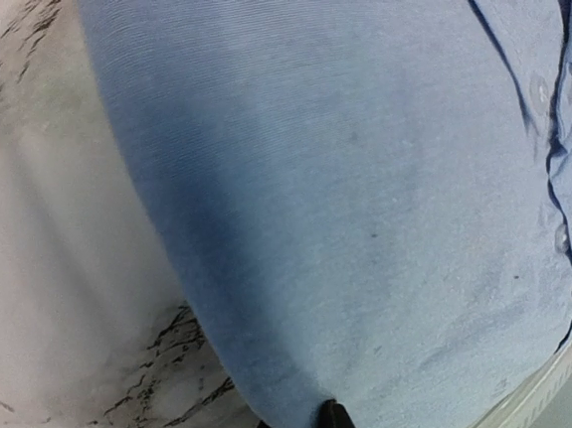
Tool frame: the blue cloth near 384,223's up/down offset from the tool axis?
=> Up: 0.053 m.
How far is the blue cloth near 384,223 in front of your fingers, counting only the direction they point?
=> 0.026 m.
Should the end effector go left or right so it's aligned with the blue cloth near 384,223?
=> Right.
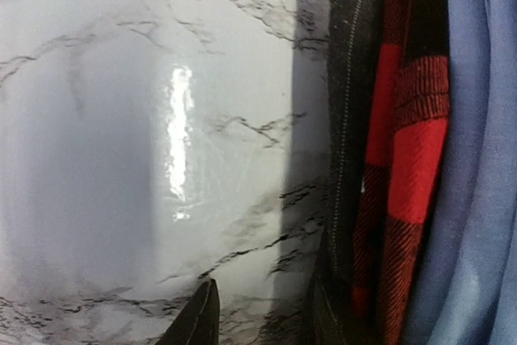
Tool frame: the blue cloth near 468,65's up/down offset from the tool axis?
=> Up: 0.080 m.
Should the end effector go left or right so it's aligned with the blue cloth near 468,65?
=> Right.
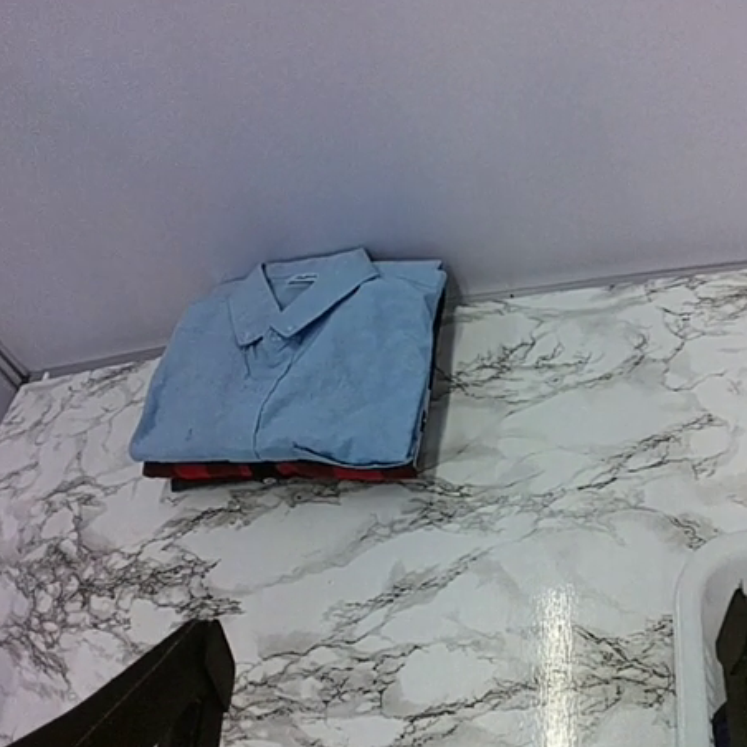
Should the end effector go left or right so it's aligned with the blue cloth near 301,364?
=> Left.
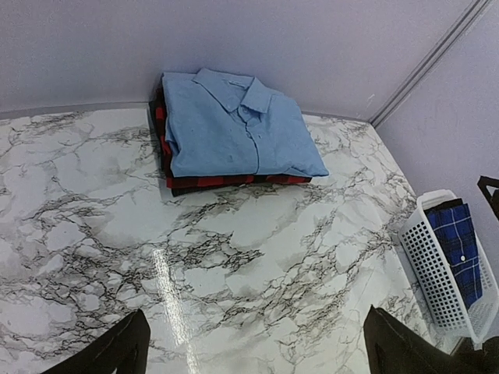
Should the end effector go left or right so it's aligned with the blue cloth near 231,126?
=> Left.
